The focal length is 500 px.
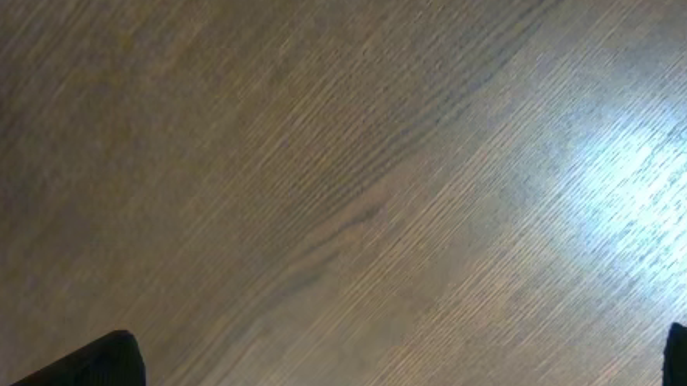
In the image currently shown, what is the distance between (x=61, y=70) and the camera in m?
0.271

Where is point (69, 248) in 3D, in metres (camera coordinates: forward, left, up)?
(0.292, 0.152, -0.031)

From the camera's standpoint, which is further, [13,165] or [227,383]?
[227,383]

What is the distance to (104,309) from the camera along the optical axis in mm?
300

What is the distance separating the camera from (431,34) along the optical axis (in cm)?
26.5

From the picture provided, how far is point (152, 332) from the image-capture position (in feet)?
0.993

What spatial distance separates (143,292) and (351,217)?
0.126m

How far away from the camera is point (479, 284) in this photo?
296 mm

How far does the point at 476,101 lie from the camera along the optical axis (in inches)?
10.73

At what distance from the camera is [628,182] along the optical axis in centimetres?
28.2

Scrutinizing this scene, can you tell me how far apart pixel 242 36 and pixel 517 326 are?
0.231m

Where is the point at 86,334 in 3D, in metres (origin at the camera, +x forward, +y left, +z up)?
(0.303, 0.147, -0.081)

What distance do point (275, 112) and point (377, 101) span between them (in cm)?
5.6

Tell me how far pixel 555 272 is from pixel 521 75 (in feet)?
0.390

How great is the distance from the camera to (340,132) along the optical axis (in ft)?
0.908

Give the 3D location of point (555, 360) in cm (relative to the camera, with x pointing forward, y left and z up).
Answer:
(30.6, -13.3, -10.4)

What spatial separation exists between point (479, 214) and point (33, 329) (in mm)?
264

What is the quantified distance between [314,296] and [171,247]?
8.5cm

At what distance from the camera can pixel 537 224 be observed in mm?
287

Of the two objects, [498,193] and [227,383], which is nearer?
[498,193]
